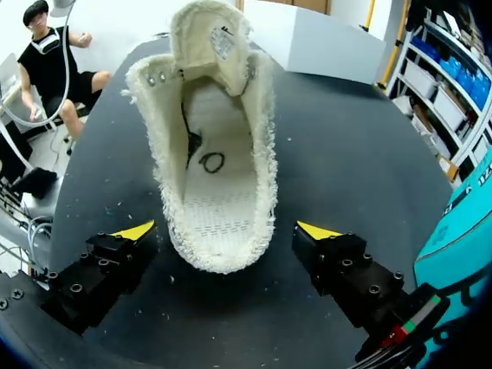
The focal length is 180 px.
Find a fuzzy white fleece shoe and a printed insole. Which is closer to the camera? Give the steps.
Fuzzy white fleece shoe: at (198, 98), depth ≈ 22.9 cm
Printed insole: at (220, 187), depth ≈ 14.8 cm
Comparison: 14.8 < 22.9
Closer: printed insole
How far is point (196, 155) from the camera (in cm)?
16.9
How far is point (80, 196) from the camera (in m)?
0.147
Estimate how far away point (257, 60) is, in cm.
10.7
